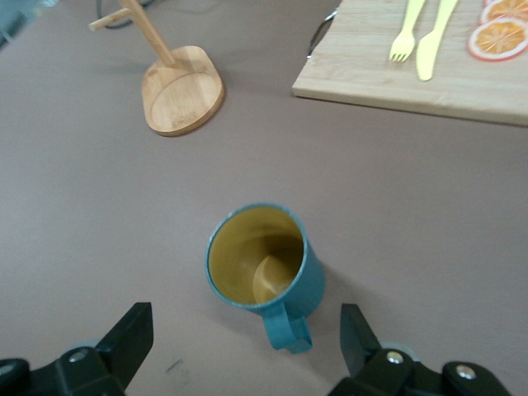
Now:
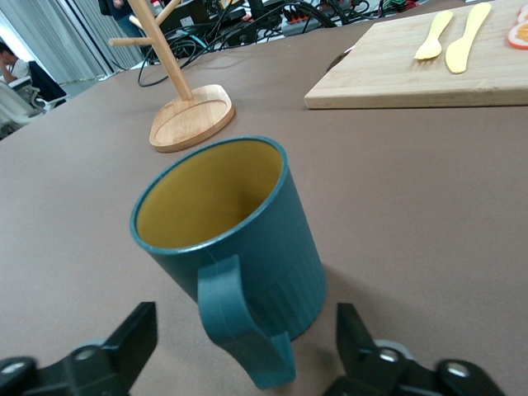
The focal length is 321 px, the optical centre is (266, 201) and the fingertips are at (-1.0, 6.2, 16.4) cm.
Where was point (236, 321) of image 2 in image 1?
[289, 342]
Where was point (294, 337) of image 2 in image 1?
[306, 315]
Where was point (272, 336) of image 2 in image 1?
[295, 319]
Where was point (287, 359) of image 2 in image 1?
[305, 334]
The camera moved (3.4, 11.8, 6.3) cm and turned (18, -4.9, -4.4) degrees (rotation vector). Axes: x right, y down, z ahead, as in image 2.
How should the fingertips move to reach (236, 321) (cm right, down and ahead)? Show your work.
Match in image 1: (289, 342)
Lens distortion: small
Corrected for the turn = (289, 342) rotated by (-18, 4.9, 4.4) degrees = (307, 493)
Parallax in y = 493 - 321 = 172 px
Pixels from centre = 493 - 201 = 292 px
Depth = (focal length * move down - pixels from centre * move ahead) / parallax = (321 * 11.8 - 292 * 6.3) / 172 = (3787.8 - 1839.6) / 172 = 1948.2 / 172 = 11.3 cm
Right of the camera = (x - centre x) * depth / focal length = (236 - 266) * 11.3 / 321 = -1.1 cm
Down from the camera = (y - centre y) * depth / focal length = (321 - 201) * 11.3 / 321 = 4.2 cm
From the fingertips = (right, down, depth) - fingertips = (-1.1, 4.2, 11.3) - (-1.0, 6.2, 16.4) = (-0.1, -2.0, -5.1) cm
Would the fingertips close on that exact spot? no
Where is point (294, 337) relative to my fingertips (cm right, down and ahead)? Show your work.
Match in image 1: (306, 315)
Lens distortion: small
Corrected for the turn = (306, 315) rotated by (-18, 4.9, 4.4) degrees = (330, 456)
Parallax in y = 456 - 337 = 119 px
Pixels from centre = 456 - 201 = 255 px
Depth = (focal length * move down - pixels from centre * move ahead) / parallax = (321 * 11.8 - 255 * 6.3) / 119 = (3787.8 - 1606.5) / 119 = 2181.3 / 119 = 18.3 cm
Right of the camera = (x - centre x) * depth / focal length = (294 - 266) * 18.3 / 321 = 1.6 cm
Down from the camera = (y - centre y) * depth / focal length = (337 - 201) * 18.3 / 321 = 7.8 cm
From the fingertips = (right, down, depth) - fingertips = (1.6, 7.8, 18.3) - (-1.0, 6.2, 16.4) = (2.6, 1.6, 1.9) cm
Would the fingertips close on that exact spot? no
